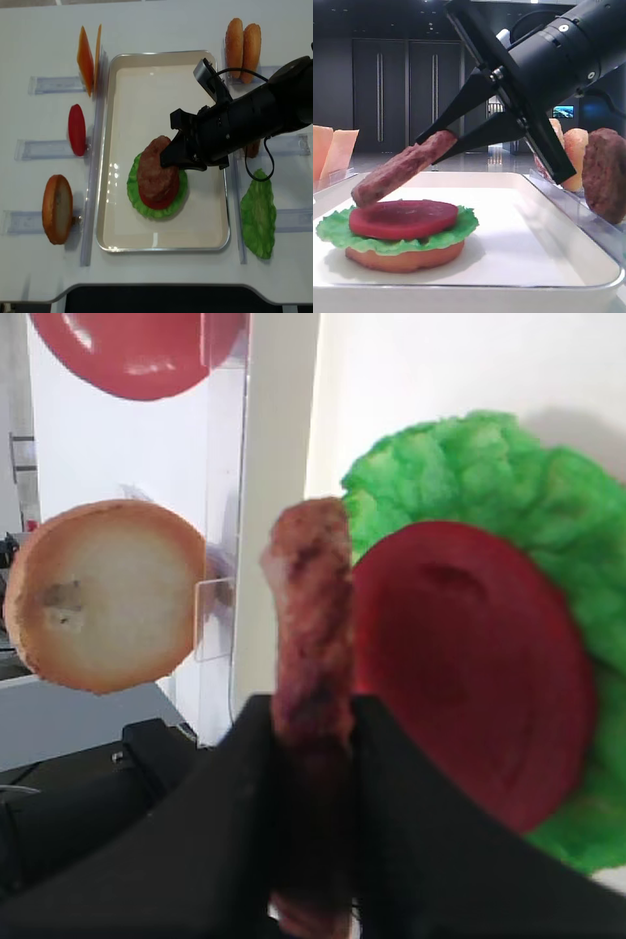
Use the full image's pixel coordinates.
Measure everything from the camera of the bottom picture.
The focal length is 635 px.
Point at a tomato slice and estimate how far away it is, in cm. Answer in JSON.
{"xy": [467, 665], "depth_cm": 15.0}
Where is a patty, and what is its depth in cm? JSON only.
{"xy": [310, 607], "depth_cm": 10.1}
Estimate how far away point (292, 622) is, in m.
0.102
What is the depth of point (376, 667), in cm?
17.9
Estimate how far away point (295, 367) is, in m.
0.233
